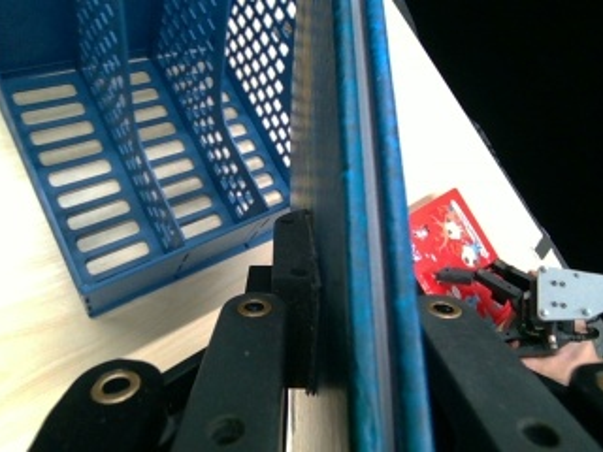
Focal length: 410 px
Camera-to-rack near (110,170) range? 16.3 inches
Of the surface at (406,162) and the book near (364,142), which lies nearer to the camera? The book near (364,142)
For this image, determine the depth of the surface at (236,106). 19.9 inches
